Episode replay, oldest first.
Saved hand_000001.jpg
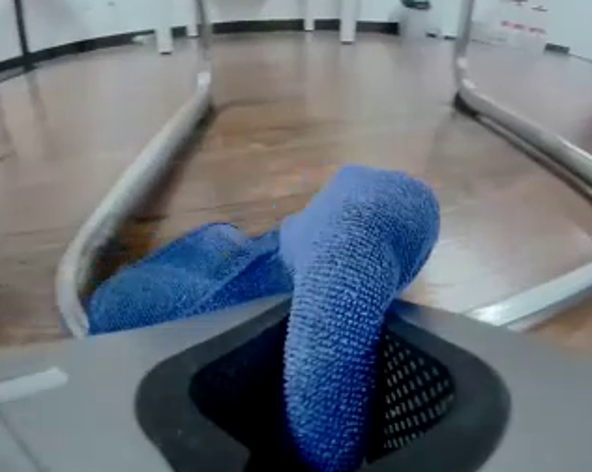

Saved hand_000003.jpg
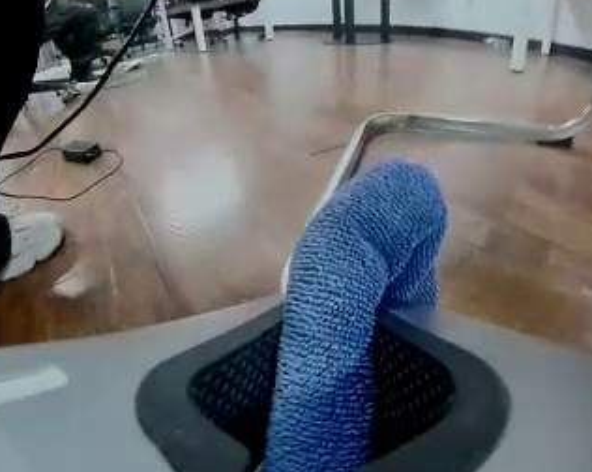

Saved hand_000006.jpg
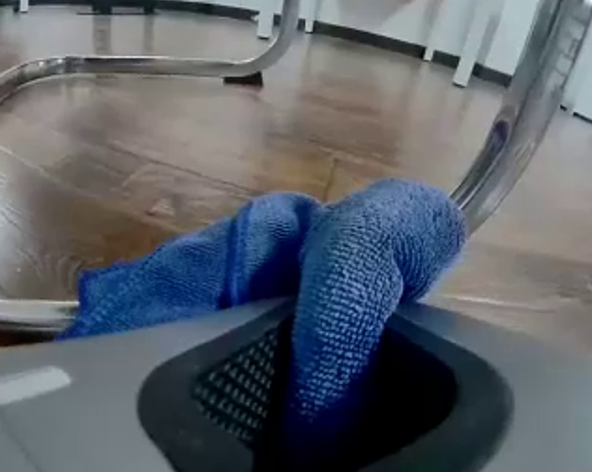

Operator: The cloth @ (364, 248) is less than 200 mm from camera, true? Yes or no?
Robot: yes
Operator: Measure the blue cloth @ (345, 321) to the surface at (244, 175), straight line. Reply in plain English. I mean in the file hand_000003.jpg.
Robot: Looks like 388 mm.
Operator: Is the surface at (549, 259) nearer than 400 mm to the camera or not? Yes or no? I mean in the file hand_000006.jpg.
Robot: yes
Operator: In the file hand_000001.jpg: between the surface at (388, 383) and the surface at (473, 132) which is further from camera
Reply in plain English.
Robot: The surface at (473, 132), it's more distant.
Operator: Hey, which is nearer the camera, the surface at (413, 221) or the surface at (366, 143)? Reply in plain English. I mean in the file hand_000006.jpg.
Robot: The surface at (413, 221) is the nearer one.
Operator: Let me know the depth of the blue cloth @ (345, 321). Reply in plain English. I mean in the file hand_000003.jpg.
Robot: Looks like 85 mm.
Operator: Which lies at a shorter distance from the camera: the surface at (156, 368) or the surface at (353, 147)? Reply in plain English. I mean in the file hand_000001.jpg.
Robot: It looks like the surface at (156, 368) is nearer.
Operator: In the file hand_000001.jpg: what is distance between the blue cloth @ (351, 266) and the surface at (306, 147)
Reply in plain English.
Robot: That's roughly 272 mm.
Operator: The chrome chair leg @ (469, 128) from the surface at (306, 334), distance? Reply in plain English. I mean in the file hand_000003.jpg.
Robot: Close to 563 mm.
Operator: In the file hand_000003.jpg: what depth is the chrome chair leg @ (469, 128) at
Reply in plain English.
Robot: That's 468 mm.
